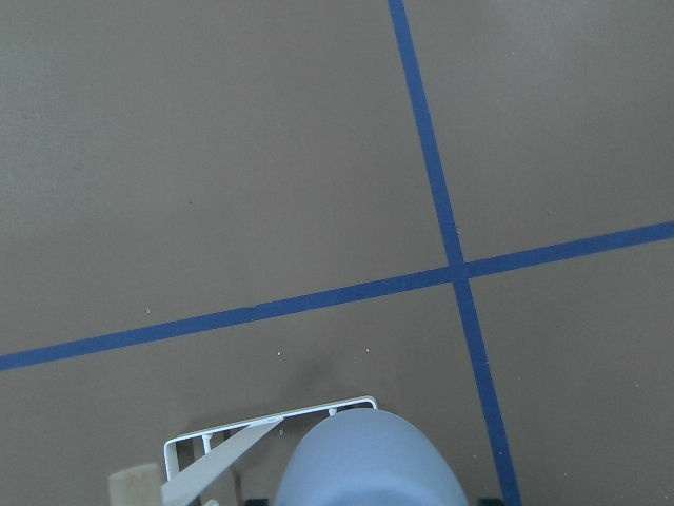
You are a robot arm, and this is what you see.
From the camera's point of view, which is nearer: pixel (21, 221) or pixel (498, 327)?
pixel (498, 327)
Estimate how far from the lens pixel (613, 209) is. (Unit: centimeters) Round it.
30 cm
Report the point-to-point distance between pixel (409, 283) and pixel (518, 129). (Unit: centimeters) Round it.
12 cm
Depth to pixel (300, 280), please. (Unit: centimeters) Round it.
32 cm
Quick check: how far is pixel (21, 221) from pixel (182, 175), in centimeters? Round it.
12 cm
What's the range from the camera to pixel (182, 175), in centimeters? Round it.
34 cm
